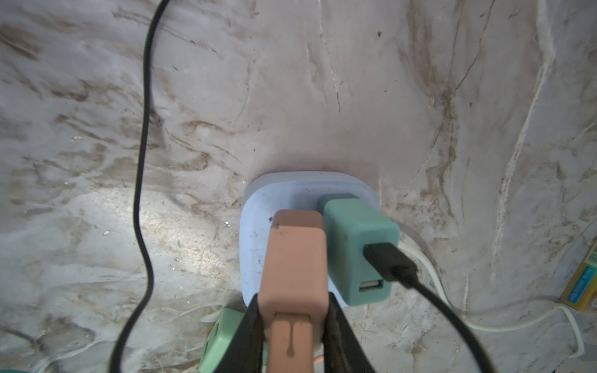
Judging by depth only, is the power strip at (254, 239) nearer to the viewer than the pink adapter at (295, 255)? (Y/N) N.
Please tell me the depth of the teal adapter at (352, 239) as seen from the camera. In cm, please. About 9.2 cm.
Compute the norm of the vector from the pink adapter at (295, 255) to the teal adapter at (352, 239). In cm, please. About 2.6 cm.
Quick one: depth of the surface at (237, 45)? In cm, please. About 12.8 cm.
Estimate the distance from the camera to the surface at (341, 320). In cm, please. About 7.0 cm.
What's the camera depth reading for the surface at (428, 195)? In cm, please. About 18.7 cm.
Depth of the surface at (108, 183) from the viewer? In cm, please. About 13.4 cm.
